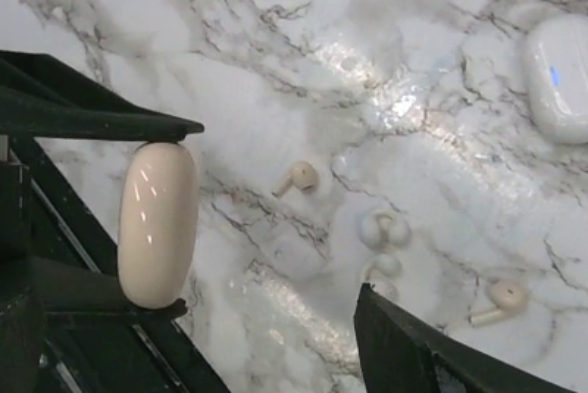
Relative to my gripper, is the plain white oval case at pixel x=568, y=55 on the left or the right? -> right
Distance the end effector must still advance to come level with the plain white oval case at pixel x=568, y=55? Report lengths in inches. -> 6.6
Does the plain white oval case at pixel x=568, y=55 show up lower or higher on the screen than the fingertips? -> higher
